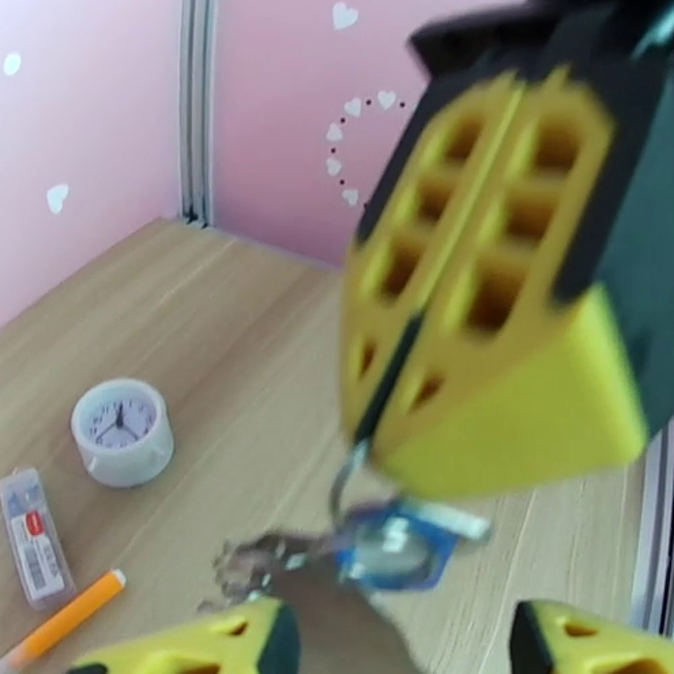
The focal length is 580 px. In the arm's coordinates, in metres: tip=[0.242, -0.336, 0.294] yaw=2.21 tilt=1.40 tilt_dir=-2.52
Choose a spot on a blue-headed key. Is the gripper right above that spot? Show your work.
Blue-headed key: pixel (396, 554)
Spot straight below the gripper: (417, 623)
Offset right in the image ≈ -0.006 m
Offset up in the image ≈ 0.006 m
Image right, in the arm's axes = (cos(yaw), sin(yaw)) = (cos(2.21), sin(2.21)) = (-0.597, 0.803)
Image up, in the arm's axes = (-sin(yaw), cos(yaw)) = (-0.803, -0.597)
Move = offset right × image right + offset up × image up = -0.006 × (-0.597, 0.803) + 0.006 × (-0.803, -0.597) = (-0.001, -0.008) m
New position = tip + move = (0.242, -0.336) + (-0.001, -0.008) = (0.241, -0.344) m
Length of the move = √((-0.001)² + (-0.008)²) = 0.008 m
Lined up (within 0.02 m)? 0.008 < 0.02, so yes
